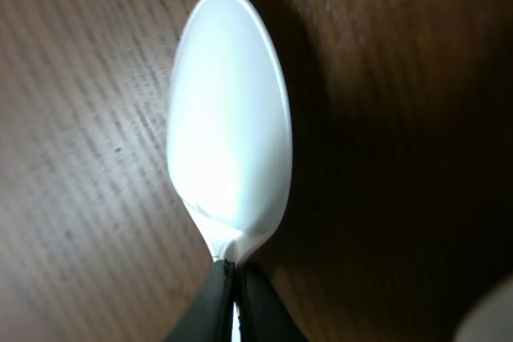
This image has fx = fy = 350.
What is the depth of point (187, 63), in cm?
8.2
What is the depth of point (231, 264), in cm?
8.7
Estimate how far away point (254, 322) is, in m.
0.06
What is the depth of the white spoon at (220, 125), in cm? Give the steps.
Physical size ≈ 3.0 cm
Endpoints: (169, 125), (290, 125)
Size in the image = 290 - 169 = 121 px
Distance from the camera = focal length · physical size / size in the image = 350 · 3.0 / 121 = 8.7 cm
